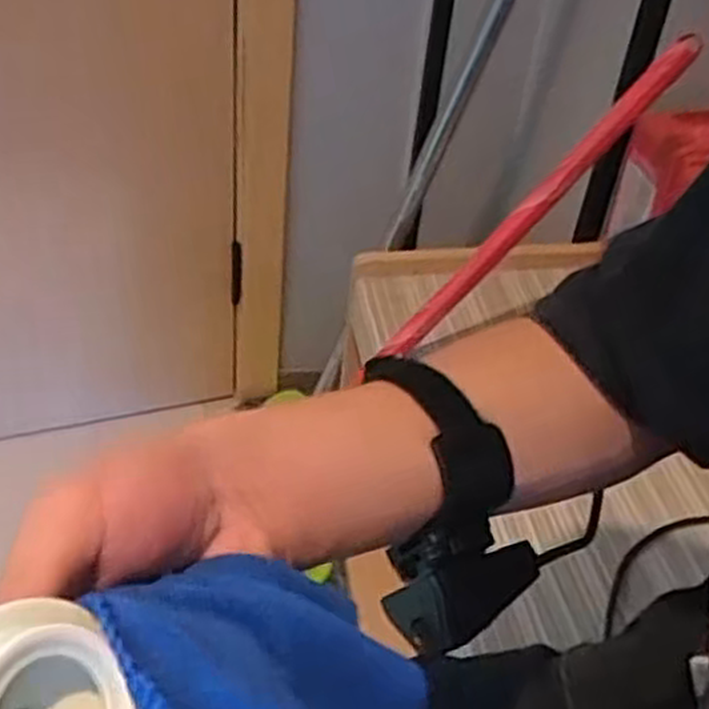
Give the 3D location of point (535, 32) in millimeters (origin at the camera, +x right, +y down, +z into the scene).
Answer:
(222, -406, 1120)

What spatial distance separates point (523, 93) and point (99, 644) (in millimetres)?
1100

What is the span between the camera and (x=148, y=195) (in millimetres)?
1209

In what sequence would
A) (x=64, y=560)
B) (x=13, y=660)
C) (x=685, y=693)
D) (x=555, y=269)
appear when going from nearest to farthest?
(x=13, y=660)
(x=64, y=560)
(x=685, y=693)
(x=555, y=269)

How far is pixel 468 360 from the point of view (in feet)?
1.269

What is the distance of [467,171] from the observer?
122.5cm

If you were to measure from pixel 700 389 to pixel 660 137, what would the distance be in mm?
557

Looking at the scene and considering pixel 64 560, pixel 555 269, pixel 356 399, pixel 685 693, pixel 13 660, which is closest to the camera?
pixel 13 660

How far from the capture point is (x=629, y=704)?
435 millimetres

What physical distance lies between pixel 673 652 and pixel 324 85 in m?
1.062

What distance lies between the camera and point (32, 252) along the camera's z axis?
110.2cm

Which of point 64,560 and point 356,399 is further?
point 356,399

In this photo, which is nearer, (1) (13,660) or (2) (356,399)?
(1) (13,660)

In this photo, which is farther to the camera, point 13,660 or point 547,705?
point 547,705

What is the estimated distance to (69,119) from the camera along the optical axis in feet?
3.145

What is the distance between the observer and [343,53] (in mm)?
1322

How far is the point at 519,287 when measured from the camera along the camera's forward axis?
96.0cm

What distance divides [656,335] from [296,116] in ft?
3.489

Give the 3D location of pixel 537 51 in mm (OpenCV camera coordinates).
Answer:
(228, -387, 1136)

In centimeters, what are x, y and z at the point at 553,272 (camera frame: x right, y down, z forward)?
(20.8, -8.9, 96.4)

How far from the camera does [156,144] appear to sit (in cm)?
113.5

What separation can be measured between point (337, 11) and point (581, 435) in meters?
1.051
